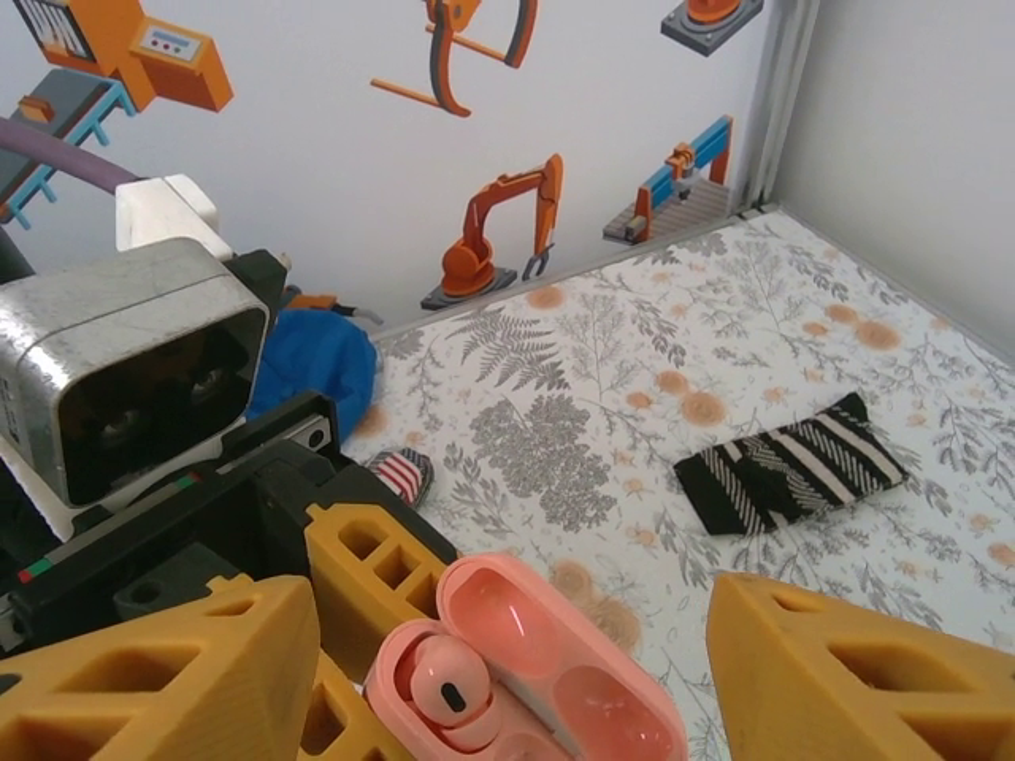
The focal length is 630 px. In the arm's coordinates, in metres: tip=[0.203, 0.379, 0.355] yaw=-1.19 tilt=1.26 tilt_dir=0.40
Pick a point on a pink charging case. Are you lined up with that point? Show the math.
Pink charging case: pixel (573, 698)
Going straight down, the gripper lands at: (528, 709)
Error right in the image ≈ 0.009 m
Error up in the image ≈ 0.002 m
Image right, in the arm's axes = (cos(yaw), sin(yaw)) = (cos(-1.19), sin(-1.19)) = (0.372, -0.928)
Image up, in the arm's axes = (-sin(yaw), cos(yaw)) = (0.928, 0.372)
Move = error right × image right + error up × image up = 0.009 × (0.372, -0.928) + 0.002 × (0.928, 0.372) = (0.005, -0.008) m
New position = tip + move = (0.203, 0.379) + (0.005, -0.008) = (0.208, 0.371) m
Distance to move = √(0.005² + (-0.008)²) = 0.009 m
Lined up (within 0.02 m)? 0.009 < 0.02, so yes
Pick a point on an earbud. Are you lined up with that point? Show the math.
Earbud: pixel (449, 680)
Going straight down, the gripper lands at: (528, 709)
Error right in the image ≈ -0.016 m
Error up in the image ≈ 0.004 m
Image right, in the arm's axes = (cos(yaw), sin(yaw)) = (cos(-1.19), sin(-1.19)) = (0.372, -0.928)
Image up, in the arm's axes = (-sin(yaw), cos(yaw)) = (0.928, 0.372)
Move = error right × image right + error up × image up = -0.016 × (0.372, -0.928) + 0.004 × (0.928, 0.372) = (-0.002, 0.016) m
New position = tip + move = (0.203, 0.379) + (-0.002, 0.016) = (0.201, 0.395) m
Distance to move = √((-0.002)² + 0.016²) = 0.016 m
Lined up (within 0.02 m)? 0.016 < 0.02, so yes
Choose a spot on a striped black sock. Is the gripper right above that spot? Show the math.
Striped black sock: pixel (752, 484)
Going straight down, the gripper lands at: (528, 709)
Error right in the image ≈ 0.168 m
Error up in the image ≈ 0.250 m
Image right, in the arm's axes = (cos(yaw), sin(yaw)) = (cos(-1.19), sin(-1.19)) = (0.372, -0.928)
Image up, in the arm's axes = (-sin(yaw), cos(yaw)) = (0.928, 0.372)
Move = error right × image right + error up × image up = 0.168 × (0.372, -0.928) + 0.250 × (0.928, 0.372) = (0.294, -0.063) m
New position = tip + move = (0.203, 0.379) + (0.294, -0.063) = (0.497, 0.316) m
Distance to move = √(0.294² + (-0.063)²) = 0.301 m
Lined up (within 0.02 m)? 0.301 ≥ 0.02, so no
